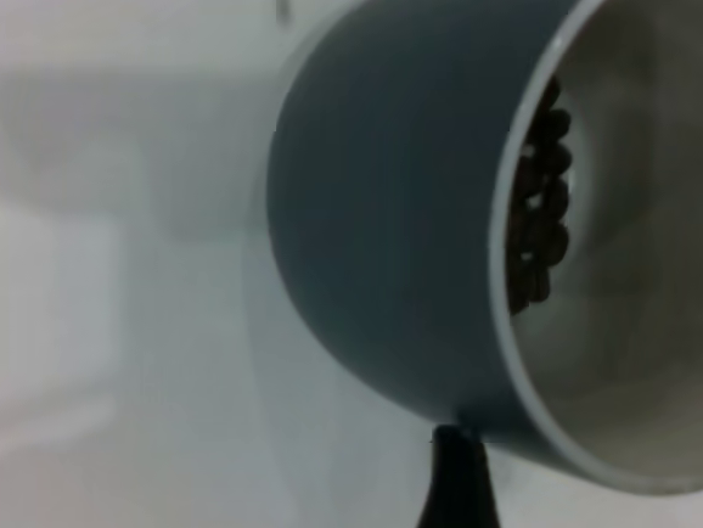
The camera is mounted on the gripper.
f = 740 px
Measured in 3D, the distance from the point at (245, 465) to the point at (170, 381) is 3.1 cm.
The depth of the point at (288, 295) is 18.7 cm.
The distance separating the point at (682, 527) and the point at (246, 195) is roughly 19.4 cm.
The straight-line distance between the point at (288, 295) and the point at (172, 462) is 5.1 cm.
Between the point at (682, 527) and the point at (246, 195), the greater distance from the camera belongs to the point at (682, 527).
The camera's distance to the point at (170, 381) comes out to 18.2 cm.
